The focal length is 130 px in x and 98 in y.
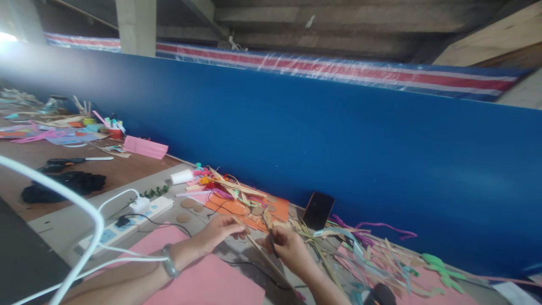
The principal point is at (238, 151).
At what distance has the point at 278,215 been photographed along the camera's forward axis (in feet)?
1.643

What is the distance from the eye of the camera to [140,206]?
347 millimetres

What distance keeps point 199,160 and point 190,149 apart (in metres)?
0.086

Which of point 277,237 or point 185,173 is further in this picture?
point 185,173

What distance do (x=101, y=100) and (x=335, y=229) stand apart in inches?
55.98

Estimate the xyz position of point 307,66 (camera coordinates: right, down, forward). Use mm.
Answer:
(1022, -1674, 1994)

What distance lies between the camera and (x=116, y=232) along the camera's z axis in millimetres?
311

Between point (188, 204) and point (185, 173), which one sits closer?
point (188, 204)

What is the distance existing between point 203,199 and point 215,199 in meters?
0.045

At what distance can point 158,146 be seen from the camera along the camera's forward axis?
0.732m

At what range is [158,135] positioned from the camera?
28.88 inches

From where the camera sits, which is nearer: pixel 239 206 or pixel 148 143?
pixel 239 206

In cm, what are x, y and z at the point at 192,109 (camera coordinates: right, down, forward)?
(-21.2, -26.0, 61.8)

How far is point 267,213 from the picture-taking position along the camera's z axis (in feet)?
1.575

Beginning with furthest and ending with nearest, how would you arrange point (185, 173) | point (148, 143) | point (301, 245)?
point (148, 143) > point (185, 173) > point (301, 245)

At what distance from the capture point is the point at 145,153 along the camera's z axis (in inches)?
28.78

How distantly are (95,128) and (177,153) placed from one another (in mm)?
605

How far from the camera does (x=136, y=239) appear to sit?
1.044 ft

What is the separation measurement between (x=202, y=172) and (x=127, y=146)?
0.474 m

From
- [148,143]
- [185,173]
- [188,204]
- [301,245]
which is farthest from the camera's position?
[148,143]

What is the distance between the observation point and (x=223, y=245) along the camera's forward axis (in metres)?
0.362

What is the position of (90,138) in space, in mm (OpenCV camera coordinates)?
(-833, -101, 758)

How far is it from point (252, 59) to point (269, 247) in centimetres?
287.2
